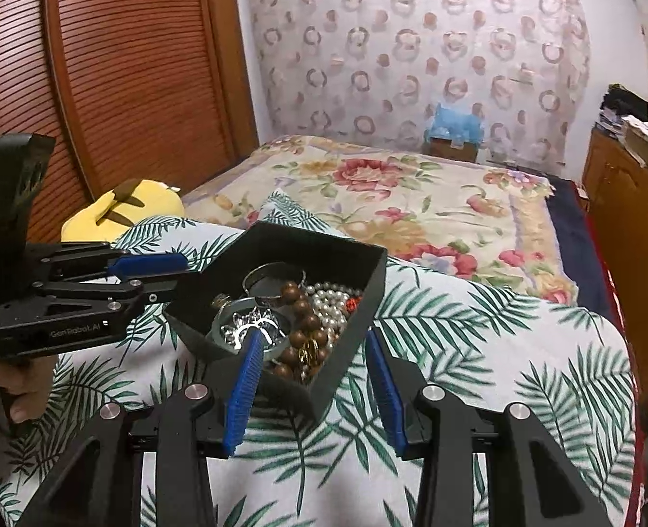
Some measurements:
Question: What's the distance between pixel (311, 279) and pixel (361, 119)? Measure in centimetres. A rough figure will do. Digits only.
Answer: 193

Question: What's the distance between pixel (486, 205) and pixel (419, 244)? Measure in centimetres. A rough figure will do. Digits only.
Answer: 37

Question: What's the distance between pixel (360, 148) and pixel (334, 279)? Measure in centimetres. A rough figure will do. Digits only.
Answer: 120

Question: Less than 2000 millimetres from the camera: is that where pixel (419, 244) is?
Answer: Yes.

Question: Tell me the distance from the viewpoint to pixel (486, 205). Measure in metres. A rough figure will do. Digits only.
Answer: 0.90

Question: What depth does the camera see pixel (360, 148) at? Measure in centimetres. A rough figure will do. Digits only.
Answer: 132

